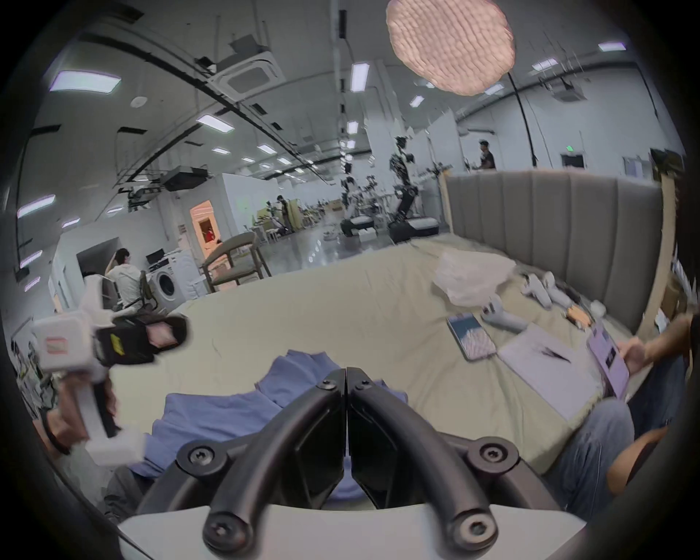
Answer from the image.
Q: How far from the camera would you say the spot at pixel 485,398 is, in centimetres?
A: Around 26.9 centimetres.
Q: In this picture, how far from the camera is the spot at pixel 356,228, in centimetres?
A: The depth is 413.7 centimetres.
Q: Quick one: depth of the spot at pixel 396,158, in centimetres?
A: Approximately 241.5 centimetres.
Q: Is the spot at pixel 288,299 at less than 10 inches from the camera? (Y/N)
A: N
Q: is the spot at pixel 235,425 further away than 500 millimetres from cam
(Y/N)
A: N
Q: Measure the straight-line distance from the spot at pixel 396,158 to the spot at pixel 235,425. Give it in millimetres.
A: 2971 millimetres
